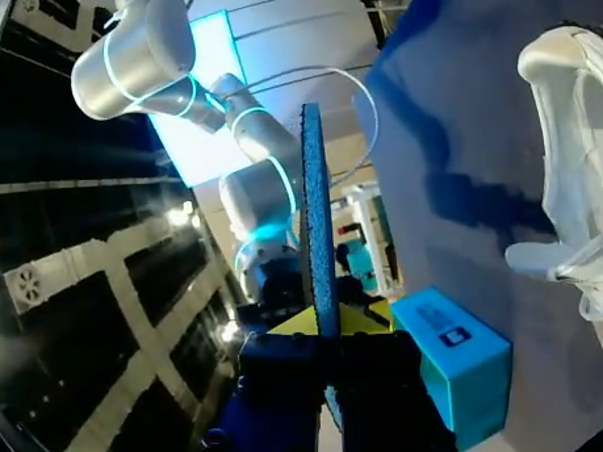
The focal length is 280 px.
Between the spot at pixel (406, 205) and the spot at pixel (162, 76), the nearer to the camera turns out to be the spot at pixel (162, 76).
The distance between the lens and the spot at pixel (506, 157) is 29 centimeters.
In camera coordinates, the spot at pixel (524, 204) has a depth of 28 centimeters.
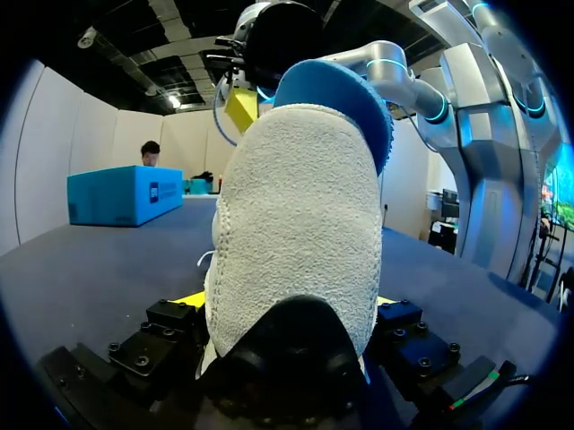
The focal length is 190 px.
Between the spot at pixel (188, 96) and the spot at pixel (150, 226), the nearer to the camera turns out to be the spot at pixel (150, 226).
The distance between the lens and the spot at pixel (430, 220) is 228 centimeters.
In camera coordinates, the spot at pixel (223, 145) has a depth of 227 centimeters.
